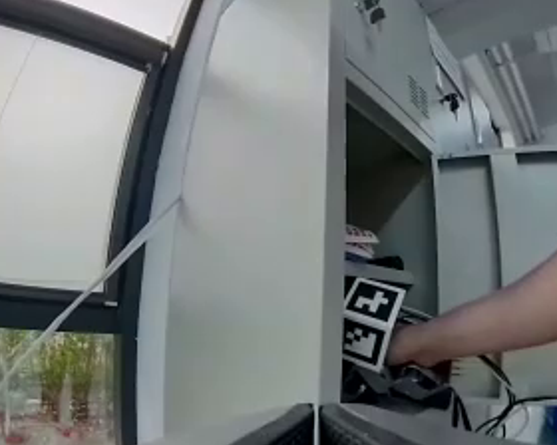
the spot at column 88, row 126 depth from viewpoint: 810 mm
the spot at column 454, row 108 depth from viewpoint: 546 mm
the spot at column 74, row 384 depth from viewpoint: 687 mm
the spot at column 126, row 132 depth from viewpoint: 883 mm
the spot at column 542, row 122 depth from viewpoint: 4582 mm
